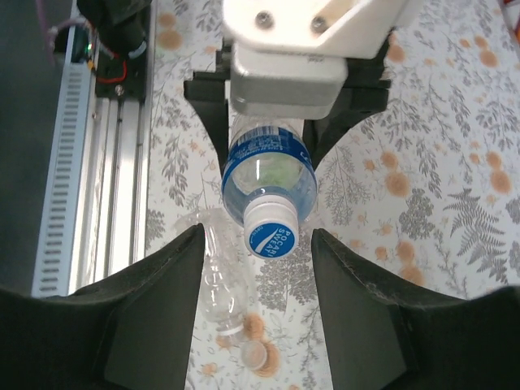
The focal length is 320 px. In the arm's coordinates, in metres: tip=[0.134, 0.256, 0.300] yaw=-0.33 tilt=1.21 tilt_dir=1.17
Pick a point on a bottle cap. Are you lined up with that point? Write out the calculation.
Bottle cap: at (270, 215)
Going straight down, the gripper lands at: (251, 242)
Offset right in the image ≈ 0.008 m
Offset up in the image ≈ 0.012 m
Image right, in the arm's axes = (cos(yaw), sin(yaw)) = (cos(-0.33), sin(-0.33)) = (0.946, -0.324)
Image up, in the arm's axes = (-sin(yaw), cos(yaw)) = (0.324, 0.946)
Move = offset right * image right + offset up * image up = 0.008 * (0.946, -0.324) + 0.012 * (0.324, 0.946) = (0.011, 0.009) m
Target = tip + move = (0.134, 0.256) + (0.011, 0.009) = (0.145, 0.265) m
Length of the move = sqrt(0.011^2 + 0.009^2) = 0.014 m
Lined up (within 0.02 m)? 0.014 < 0.02, so yes
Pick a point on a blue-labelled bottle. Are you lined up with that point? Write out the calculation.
Blue-labelled bottle: at (270, 186)
Going straight down, the gripper lands at: (251, 242)
Offset right in the image ≈ 0.013 m
Offset up in the image ≈ 0.037 m
Image right, in the arm's axes = (cos(yaw), sin(yaw)) = (cos(-0.33), sin(-0.33)) = (0.946, -0.324)
Image up, in the arm's axes = (-sin(yaw), cos(yaw)) = (0.324, 0.946)
Move = offset right * image right + offset up * image up = 0.013 * (0.946, -0.324) + 0.037 * (0.324, 0.946) = (0.024, 0.031) m
Target = tip + move = (0.134, 0.256) + (0.024, 0.031) = (0.158, 0.287) m
Length of the move = sqrt(0.024^2 + 0.031^2) = 0.039 m
Lined up (within 0.02 m)? 0.039 >= 0.02, so no
